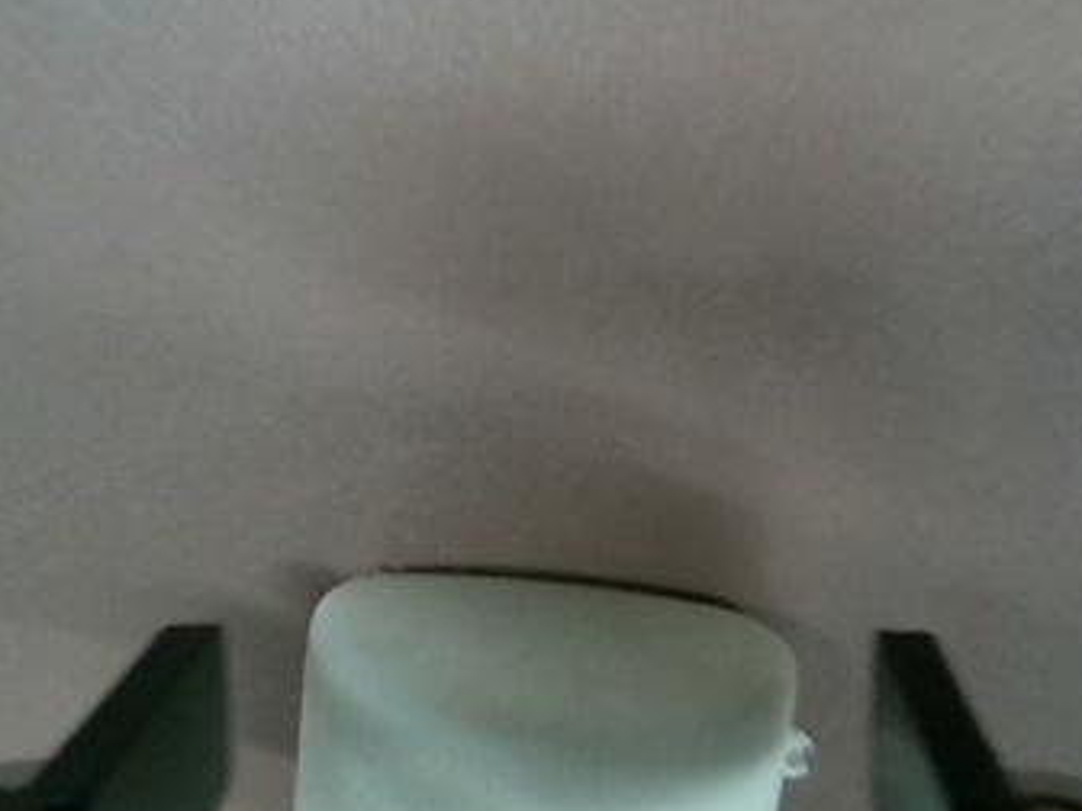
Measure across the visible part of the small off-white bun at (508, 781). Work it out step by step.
Physical size ~ 5.9 cm
Edge pixels: (298, 763), (776, 804)
Size in the image = sqrt((776 - 298)**2 + (804 - 763)**2) = 480 px
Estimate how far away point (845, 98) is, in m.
0.164
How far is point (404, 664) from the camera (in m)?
0.148
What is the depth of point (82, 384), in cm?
16.7
